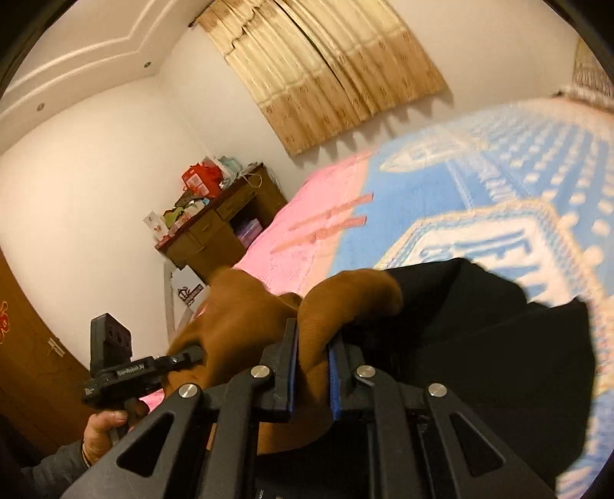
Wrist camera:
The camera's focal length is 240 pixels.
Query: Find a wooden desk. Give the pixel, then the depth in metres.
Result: (218, 227), 1.5 meters
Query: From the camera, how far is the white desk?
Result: I can't spot any white desk.
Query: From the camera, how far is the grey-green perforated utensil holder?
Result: I don't see the grey-green perforated utensil holder anywhere in the frame.
